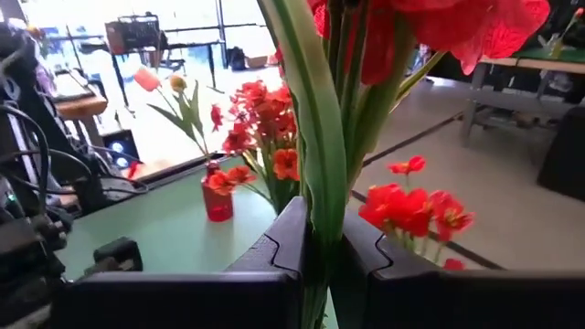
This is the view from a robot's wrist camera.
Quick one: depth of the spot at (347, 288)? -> ~2.8 in
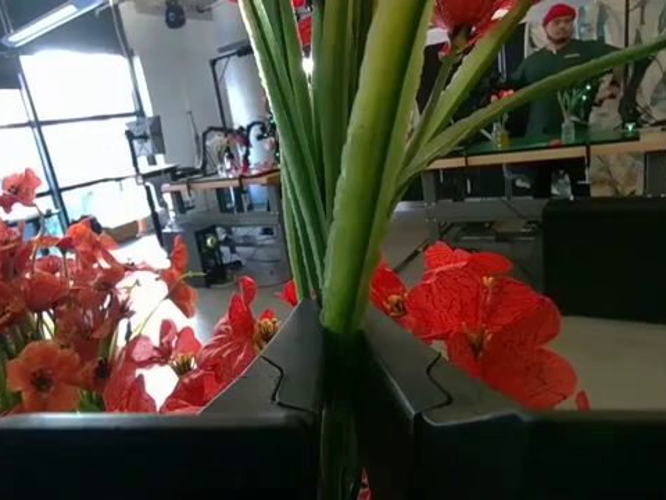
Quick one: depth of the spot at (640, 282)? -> ~86.1 in
